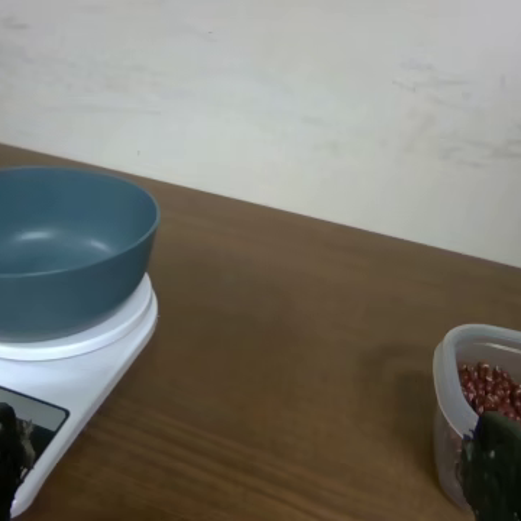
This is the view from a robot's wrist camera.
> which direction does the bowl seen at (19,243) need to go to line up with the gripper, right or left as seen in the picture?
right
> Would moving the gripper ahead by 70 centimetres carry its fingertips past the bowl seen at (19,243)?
yes
